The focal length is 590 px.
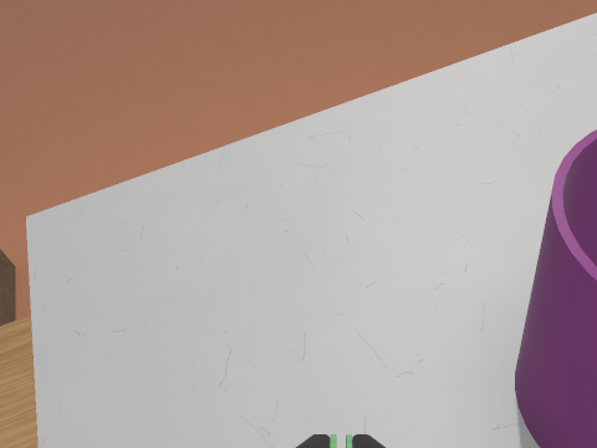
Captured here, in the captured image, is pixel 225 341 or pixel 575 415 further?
pixel 225 341

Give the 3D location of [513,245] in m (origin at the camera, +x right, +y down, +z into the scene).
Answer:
(0.107, 0.011, 0.293)

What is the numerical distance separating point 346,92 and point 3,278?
1.156 metres

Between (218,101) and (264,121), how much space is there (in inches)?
8.70

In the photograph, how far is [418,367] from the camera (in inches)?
10.15

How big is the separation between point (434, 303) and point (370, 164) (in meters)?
0.104

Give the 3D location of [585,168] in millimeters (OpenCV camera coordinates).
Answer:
(93, -18, 188)

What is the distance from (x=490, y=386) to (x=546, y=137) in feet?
0.541

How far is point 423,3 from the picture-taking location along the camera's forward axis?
89.80 inches

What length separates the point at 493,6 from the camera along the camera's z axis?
7.160 ft

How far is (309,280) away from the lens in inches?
11.83

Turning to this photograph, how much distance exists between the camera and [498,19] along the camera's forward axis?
2121mm

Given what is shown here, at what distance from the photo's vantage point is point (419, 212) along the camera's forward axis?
319 millimetres

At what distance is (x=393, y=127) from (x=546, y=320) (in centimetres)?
20.8

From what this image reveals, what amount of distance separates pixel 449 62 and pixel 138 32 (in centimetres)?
129.2

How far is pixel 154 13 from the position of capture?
2582 mm

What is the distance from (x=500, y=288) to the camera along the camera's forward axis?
0.912 ft

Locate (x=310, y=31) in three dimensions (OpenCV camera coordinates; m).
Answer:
(0.046, -0.734, 2.272)

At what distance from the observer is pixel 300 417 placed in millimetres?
252
